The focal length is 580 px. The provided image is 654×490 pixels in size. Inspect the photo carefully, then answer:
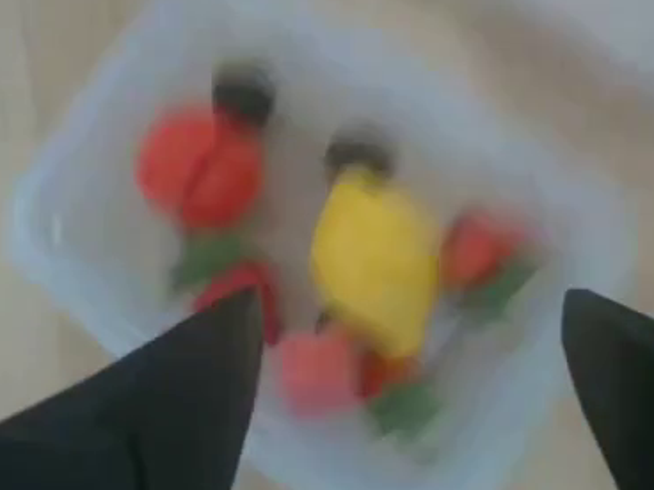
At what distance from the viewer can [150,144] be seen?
187 mm

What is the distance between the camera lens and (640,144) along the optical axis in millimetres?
211

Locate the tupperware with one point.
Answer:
(52, 235)

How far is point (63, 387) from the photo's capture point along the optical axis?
0.746ft

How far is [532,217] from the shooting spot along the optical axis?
0.21m

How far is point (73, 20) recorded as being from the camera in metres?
0.25

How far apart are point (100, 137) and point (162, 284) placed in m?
0.06

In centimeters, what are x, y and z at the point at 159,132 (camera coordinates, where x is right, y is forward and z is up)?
(-5.3, 18.7, 3.6)

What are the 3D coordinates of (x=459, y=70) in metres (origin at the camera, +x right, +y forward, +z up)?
(0.052, 0.224, 0.068)

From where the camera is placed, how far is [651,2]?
208mm

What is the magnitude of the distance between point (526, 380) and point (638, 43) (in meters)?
0.13

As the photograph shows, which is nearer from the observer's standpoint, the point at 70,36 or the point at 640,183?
the point at 640,183

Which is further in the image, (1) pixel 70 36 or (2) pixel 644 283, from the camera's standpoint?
(1) pixel 70 36

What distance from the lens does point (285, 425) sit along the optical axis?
0.21m

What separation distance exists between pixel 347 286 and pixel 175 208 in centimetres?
6.2

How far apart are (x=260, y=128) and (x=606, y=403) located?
0.517ft

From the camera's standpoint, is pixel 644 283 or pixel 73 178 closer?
pixel 644 283

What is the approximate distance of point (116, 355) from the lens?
0.735 feet
